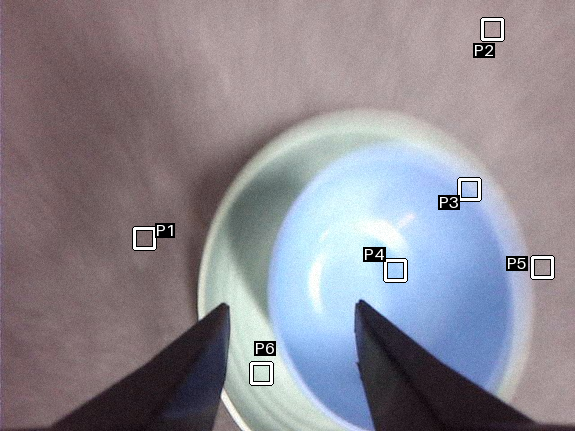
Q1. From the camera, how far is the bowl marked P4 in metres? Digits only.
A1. 0.255

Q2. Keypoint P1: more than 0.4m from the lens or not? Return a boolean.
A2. false

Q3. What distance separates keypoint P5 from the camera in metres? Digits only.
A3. 0.297

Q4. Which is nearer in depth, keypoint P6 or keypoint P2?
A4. keypoint P6

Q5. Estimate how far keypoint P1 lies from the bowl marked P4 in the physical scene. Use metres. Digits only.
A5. 0.151

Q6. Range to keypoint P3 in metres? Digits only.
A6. 0.221

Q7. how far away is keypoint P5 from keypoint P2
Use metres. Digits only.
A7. 0.186

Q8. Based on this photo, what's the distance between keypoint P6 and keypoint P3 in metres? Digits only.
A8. 0.151

